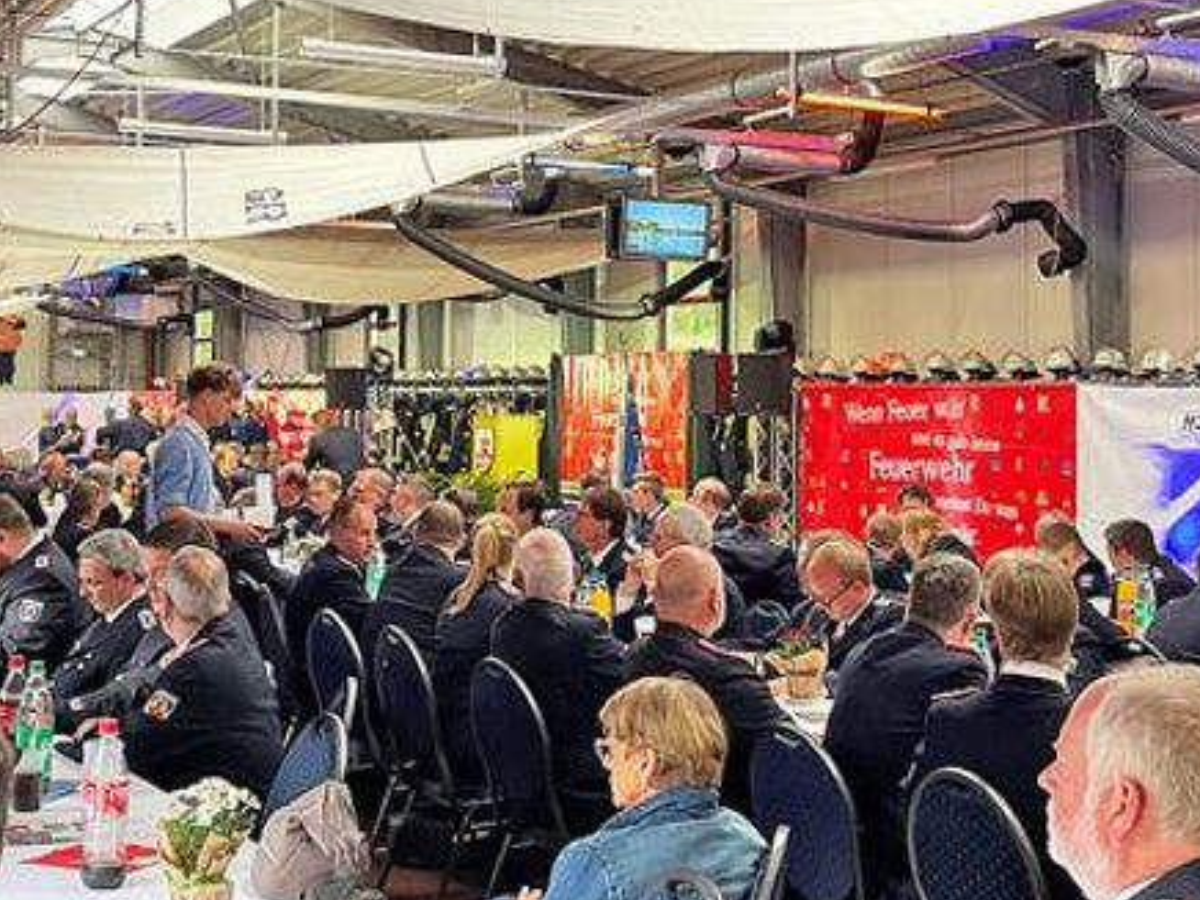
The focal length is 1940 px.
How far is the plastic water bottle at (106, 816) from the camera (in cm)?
370.1
